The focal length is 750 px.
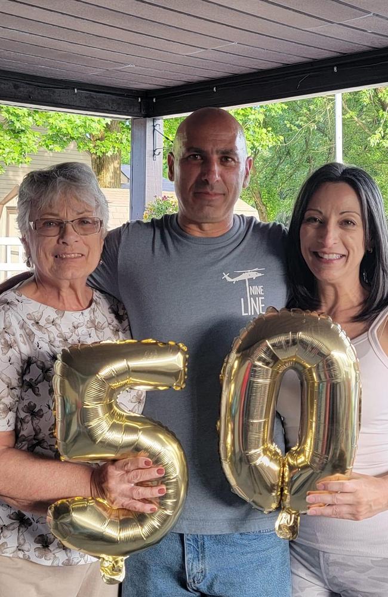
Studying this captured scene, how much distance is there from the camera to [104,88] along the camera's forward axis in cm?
538

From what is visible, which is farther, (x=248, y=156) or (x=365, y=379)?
(x=248, y=156)

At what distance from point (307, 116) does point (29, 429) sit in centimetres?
1228

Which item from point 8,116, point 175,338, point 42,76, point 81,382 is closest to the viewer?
point 81,382

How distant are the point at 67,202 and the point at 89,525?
733mm

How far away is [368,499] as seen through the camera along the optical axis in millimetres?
1646

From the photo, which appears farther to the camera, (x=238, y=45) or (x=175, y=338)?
(x=238, y=45)

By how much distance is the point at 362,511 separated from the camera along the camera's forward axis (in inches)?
64.6

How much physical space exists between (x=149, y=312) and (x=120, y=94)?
399 cm

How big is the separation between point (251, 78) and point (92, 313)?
3472mm

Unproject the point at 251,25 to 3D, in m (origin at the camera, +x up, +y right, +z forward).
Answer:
(1.38, 0.29, 3.78)

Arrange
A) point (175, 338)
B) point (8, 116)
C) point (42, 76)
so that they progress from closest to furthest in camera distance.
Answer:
point (175, 338) < point (42, 76) < point (8, 116)

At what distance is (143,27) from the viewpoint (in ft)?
12.6

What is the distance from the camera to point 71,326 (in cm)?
175

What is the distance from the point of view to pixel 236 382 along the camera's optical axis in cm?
167

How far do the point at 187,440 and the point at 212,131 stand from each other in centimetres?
82

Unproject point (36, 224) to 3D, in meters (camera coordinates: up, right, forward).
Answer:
(0.17, -0.37, 1.75)

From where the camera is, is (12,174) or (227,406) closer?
(227,406)

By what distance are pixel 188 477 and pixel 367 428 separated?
443 millimetres

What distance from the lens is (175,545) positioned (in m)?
1.86

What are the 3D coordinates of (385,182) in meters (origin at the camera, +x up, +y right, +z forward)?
(1.89, 3.13, 12.22)

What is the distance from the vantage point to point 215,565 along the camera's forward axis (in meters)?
1.84

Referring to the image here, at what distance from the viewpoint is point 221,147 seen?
201 centimetres
